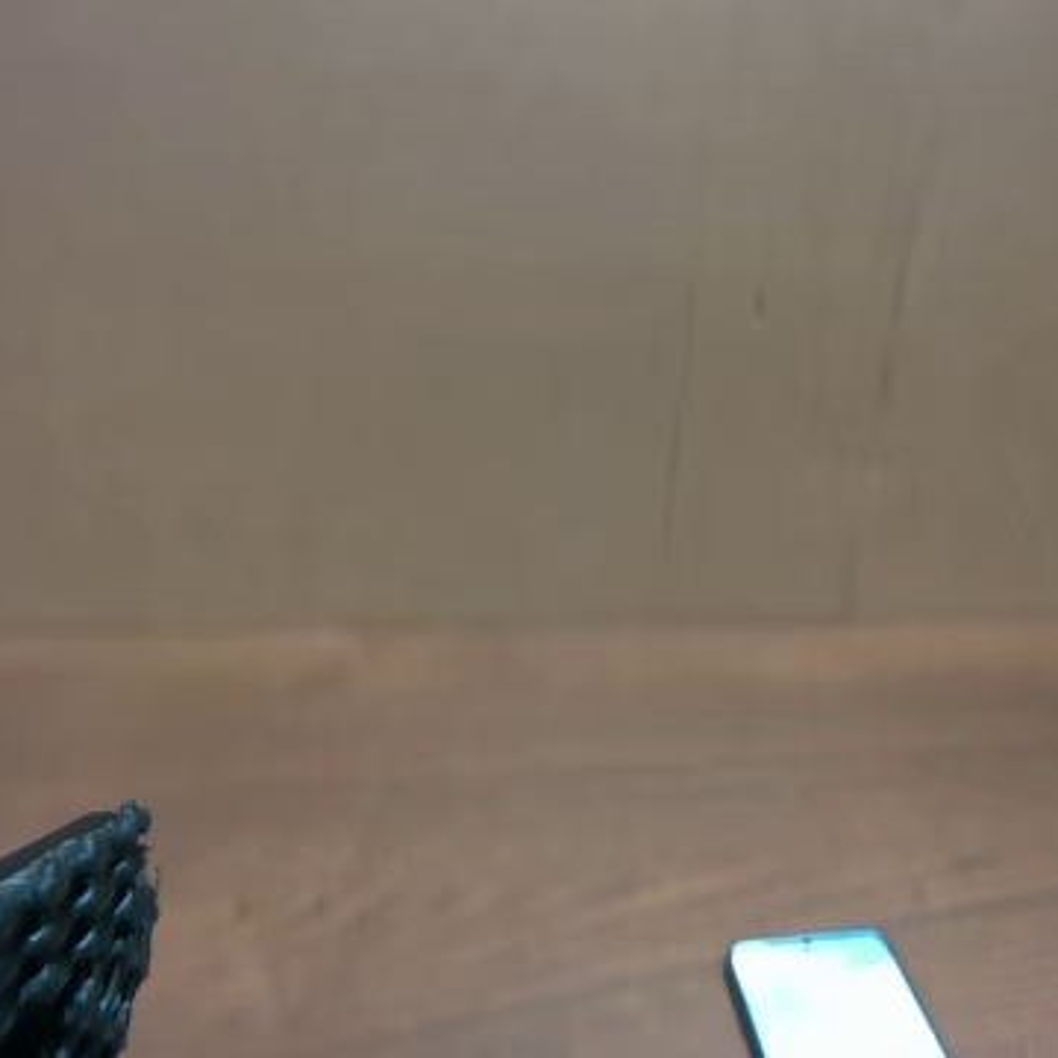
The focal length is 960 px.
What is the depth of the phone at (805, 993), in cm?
41.3
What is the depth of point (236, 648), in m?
0.642
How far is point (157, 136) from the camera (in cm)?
54.3
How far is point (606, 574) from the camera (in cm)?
68.8
